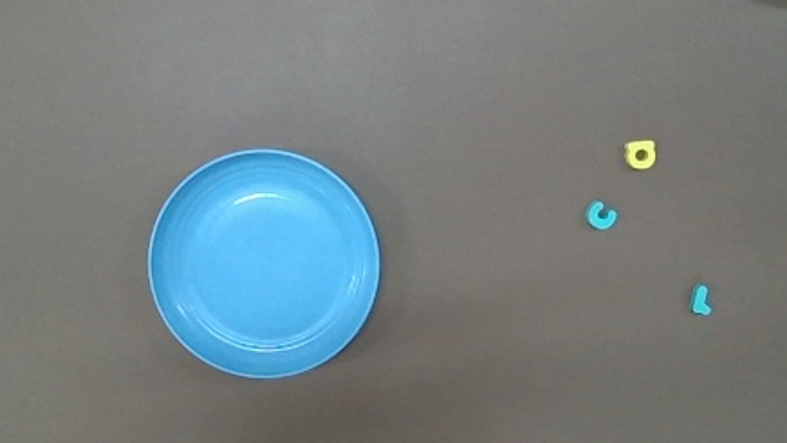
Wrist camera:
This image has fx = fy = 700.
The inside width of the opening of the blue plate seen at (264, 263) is 7.3 inches.
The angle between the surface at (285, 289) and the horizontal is 4°.
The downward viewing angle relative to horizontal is 82°.
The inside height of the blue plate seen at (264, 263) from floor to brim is 0.7 inches.
